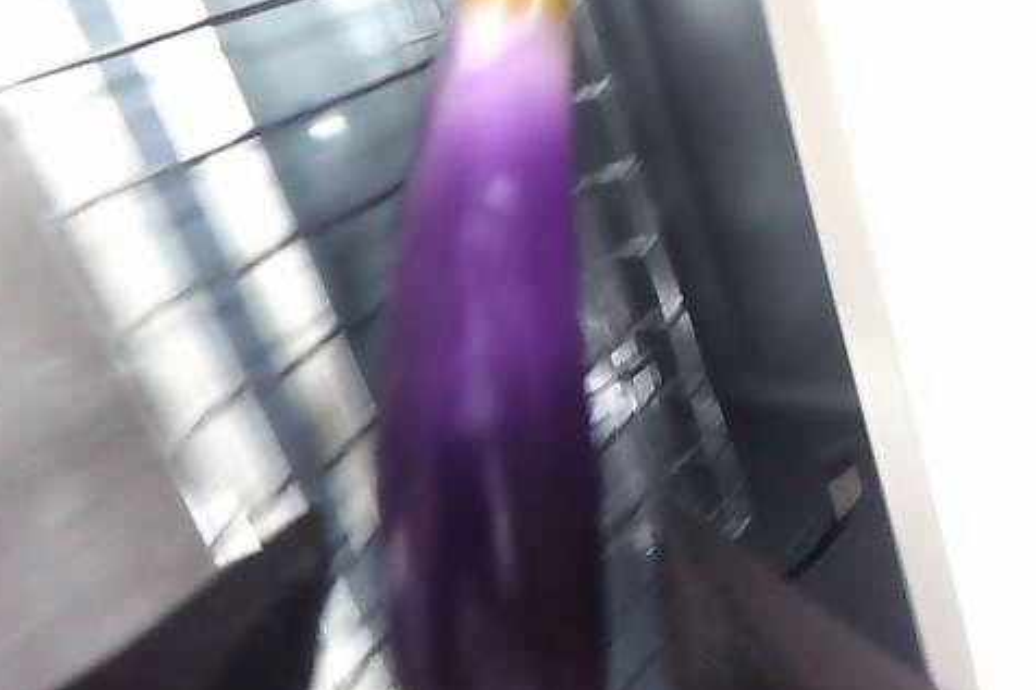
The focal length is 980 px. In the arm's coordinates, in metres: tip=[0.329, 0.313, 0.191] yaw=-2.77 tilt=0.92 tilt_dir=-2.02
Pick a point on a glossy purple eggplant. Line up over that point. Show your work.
Glossy purple eggplant: at (488, 466)
Where the gripper would land: (17, 513)
Gap right in the image ~ 0.039 m
Gap up in the image ~ 0.010 m
Image right, in the arm's axes = (cos(yaw), sin(yaw)) = (cos(-2.77), sin(-2.77)) = (-0.932, -0.363)
Image up, in the arm's axes = (-sin(yaw), cos(yaw)) = (0.363, -0.932)
Move = gap right * image right + gap up * image up = 0.039 * (-0.932, -0.363) + 0.010 * (0.363, -0.932) = (-0.033, -0.023) m
Goal = tip + move = (0.329, 0.313) + (-0.033, -0.023) = (0.296, 0.290) m
Length of the move = sqrt((-0.033)**2 + (-0.023)**2) = 0.040 m
Lined up already (within 0.02 m)? 0.040 >= 0.02, so no
